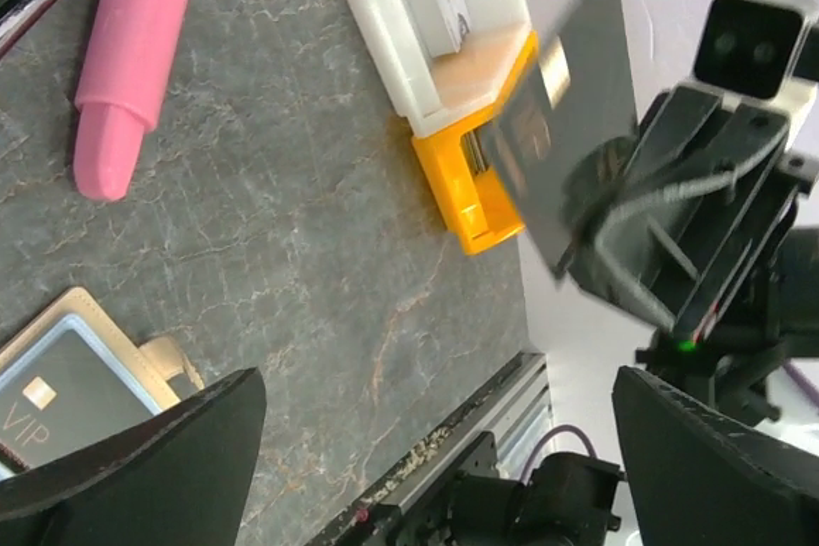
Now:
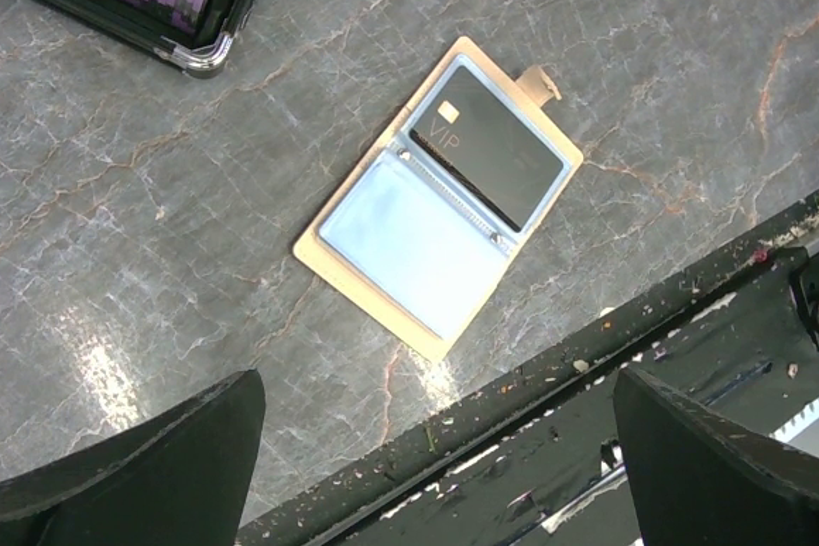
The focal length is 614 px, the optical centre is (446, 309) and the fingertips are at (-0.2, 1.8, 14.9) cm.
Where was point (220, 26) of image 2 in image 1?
out of view
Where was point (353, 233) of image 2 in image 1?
out of view
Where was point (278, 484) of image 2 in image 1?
out of view
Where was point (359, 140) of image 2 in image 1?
out of view
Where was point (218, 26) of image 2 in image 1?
out of view
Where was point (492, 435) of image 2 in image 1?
out of view
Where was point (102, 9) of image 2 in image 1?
out of view
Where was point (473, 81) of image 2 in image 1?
[84, 349]
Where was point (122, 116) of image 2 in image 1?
out of view
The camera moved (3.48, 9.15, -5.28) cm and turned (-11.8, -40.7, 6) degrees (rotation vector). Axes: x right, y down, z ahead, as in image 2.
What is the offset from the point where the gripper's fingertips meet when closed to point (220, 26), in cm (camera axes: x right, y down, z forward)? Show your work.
In image 1: out of view, so can't triangulate
Depth ≈ 26.5 cm
Right of the camera ≈ -9.8 cm
Down from the camera ≈ -12.4 cm
Offset = (right, down, depth) − fingertips = (-9.8, -12.4, 26.5) − (-0.2, 1.8, 14.9) = (-9.6, -14.2, 11.6) cm
Between the fingers? no
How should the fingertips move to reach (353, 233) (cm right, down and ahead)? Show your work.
In image 1: out of view, so can't triangulate
Depth ≈ 32.2 cm
Right of the camera = (x − centre x) × depth / focal length = (353 − 446) × 32.2 / 614 = -4.9 cm
Down from the camera = (y − centre y) × depth / focal length = (233 − 309) × 32.2 / 614 = -4.0 cm
Offset = (right, down, depth) − fingertips = (-4.9, -4.0, 32.2) − (-0.2, 1.8, 14.9) = (-4.7, -5.8, 17.3) cm
Between the fingers? no
